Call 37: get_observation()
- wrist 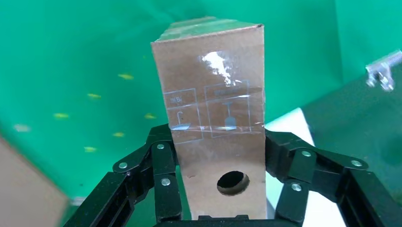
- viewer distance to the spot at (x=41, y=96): 12.3 in.
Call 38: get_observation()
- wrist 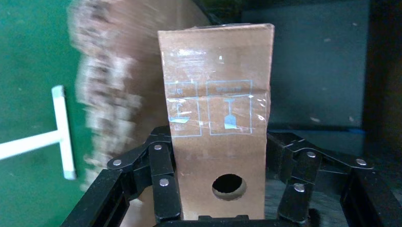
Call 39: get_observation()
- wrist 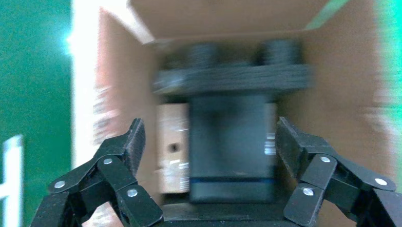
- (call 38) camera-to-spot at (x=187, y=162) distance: 5.2 in.
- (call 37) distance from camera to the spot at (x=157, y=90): 13.7 in.
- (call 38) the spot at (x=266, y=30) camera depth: 4.2 in.
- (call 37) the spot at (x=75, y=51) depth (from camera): 11.6 in.
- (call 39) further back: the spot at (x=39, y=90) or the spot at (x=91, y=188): The spot at (x=39, y=90).
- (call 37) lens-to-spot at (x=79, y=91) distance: 12.7 in.
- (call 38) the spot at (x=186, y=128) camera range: 4.9 in.
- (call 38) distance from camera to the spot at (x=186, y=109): 4.7 in.
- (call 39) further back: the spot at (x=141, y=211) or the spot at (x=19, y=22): The spot at (x=19, y=22).
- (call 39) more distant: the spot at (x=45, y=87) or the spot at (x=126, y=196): The spot at (x=45, y=87).
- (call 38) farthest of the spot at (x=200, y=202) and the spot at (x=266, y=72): The spot at (x=200, y=202).
